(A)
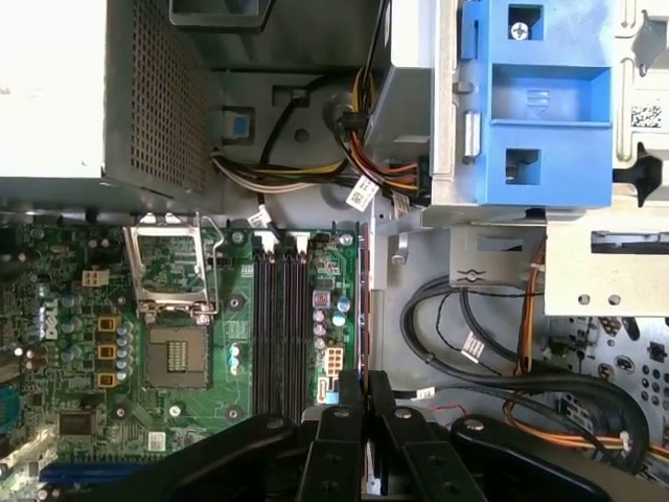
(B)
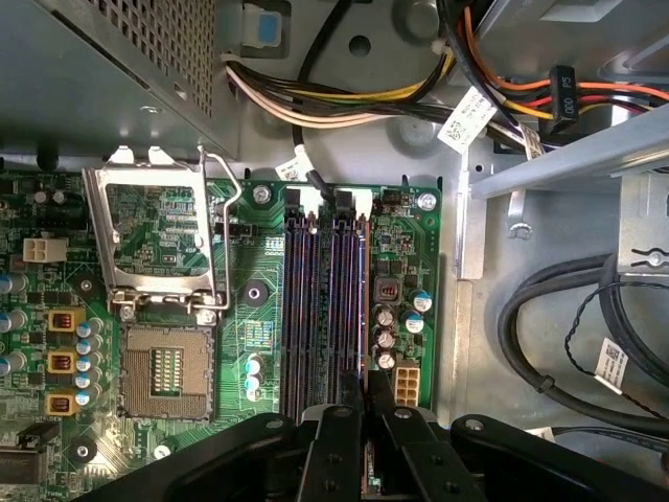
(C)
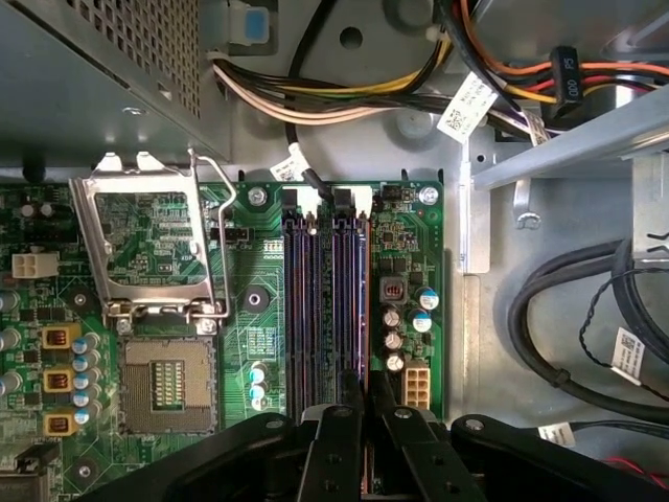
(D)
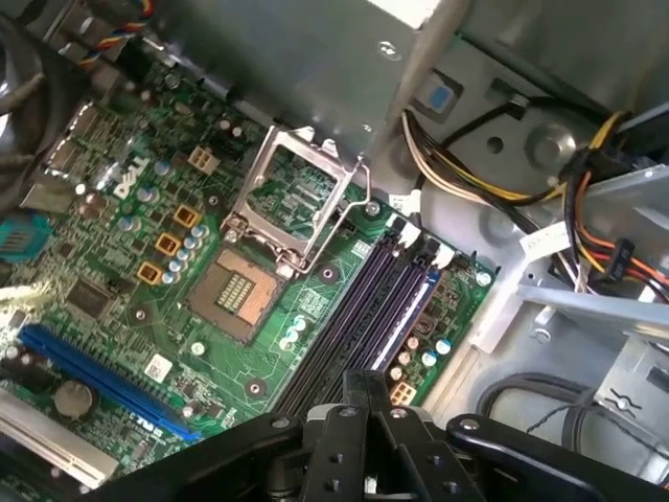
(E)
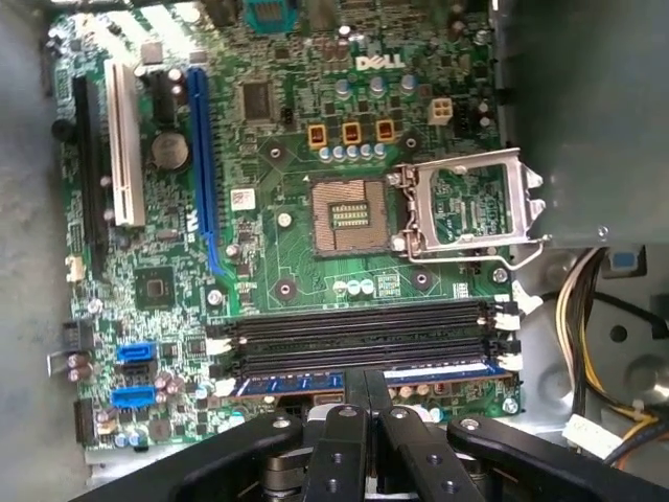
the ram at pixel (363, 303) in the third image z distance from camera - 16.4 cm
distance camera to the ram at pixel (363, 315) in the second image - 17.2 cm
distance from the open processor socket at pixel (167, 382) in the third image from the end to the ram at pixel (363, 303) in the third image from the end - 9.2 cm
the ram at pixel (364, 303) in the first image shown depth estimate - 26.7 cm
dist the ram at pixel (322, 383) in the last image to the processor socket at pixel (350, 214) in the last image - 9.0 cm
